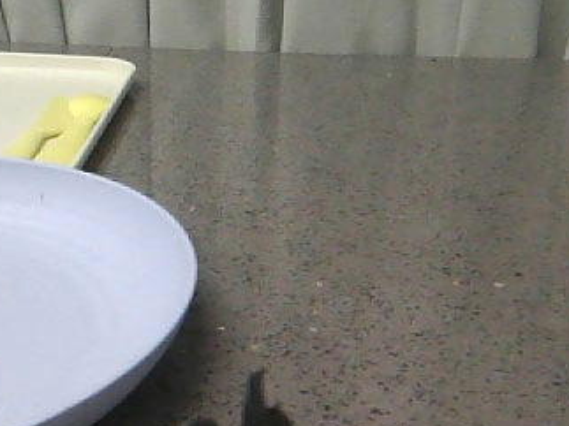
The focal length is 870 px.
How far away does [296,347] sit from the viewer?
1.003 ft

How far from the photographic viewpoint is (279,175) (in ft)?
1.516

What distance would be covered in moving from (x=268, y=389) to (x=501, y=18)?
515 millimetres

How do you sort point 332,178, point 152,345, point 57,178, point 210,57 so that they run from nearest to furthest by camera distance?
point 152,345
point 57,178
point 332,178
point 210,57

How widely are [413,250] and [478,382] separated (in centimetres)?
10.2

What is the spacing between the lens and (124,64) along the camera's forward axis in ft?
2.008

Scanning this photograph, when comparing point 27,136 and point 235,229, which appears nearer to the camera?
point 235,229

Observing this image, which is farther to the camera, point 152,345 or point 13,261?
point 13,261

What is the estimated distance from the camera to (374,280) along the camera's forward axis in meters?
0.356

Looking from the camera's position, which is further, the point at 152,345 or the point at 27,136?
the point at 27,136

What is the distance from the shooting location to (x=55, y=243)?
13.83 inches

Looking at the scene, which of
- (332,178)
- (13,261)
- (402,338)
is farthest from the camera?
(332,178)

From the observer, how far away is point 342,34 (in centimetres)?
72.5

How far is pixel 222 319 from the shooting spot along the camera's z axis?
0.321m

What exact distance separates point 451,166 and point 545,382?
0.211 m

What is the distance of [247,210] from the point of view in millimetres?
418

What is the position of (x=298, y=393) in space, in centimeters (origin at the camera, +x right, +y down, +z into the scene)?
(0.5, 5.8, 28.0)

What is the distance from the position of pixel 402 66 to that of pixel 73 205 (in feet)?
1.310

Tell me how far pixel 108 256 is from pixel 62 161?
125mm

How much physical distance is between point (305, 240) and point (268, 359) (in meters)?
0.101

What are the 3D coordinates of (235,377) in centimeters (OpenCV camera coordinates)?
(-1.6, 5.5, 28.6)

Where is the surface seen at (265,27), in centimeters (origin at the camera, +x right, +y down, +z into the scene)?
(-1.7, -15.6, 73.7)

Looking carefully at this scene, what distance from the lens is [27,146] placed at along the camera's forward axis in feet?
1.538
